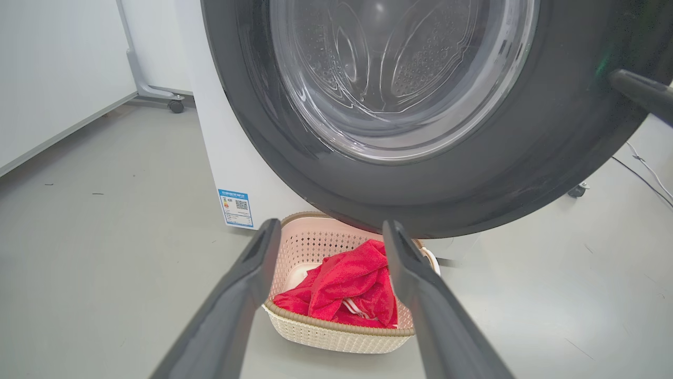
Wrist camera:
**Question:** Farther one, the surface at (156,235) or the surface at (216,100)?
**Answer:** That would be the surface at (156,235).

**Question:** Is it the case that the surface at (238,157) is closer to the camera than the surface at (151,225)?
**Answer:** Yes

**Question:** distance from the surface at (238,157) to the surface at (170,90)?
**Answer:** Around 86.4 cm.

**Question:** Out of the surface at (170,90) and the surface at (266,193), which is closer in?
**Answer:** The surface at (266,193), it seems.

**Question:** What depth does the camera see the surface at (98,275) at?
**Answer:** Close to 43.8 cm.

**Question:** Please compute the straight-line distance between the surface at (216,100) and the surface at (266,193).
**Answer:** About 18.8 cm, straight-line.

